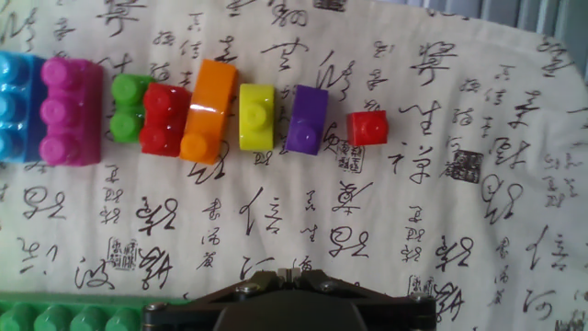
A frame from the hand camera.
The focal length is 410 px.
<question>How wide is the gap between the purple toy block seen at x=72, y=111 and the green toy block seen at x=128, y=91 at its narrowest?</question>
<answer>2 cm.</answer>
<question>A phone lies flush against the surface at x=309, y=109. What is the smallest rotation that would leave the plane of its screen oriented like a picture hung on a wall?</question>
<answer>61 degrees.</answer>
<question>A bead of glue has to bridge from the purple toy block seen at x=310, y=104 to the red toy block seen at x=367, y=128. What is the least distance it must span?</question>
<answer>2 cm.</answer>
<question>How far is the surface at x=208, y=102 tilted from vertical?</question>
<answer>75 degrees.</answer>
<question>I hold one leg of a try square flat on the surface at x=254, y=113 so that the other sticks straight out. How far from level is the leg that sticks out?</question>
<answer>81 degrees.</answer>
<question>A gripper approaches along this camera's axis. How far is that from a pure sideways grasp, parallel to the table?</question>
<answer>85 degrees.</answer>
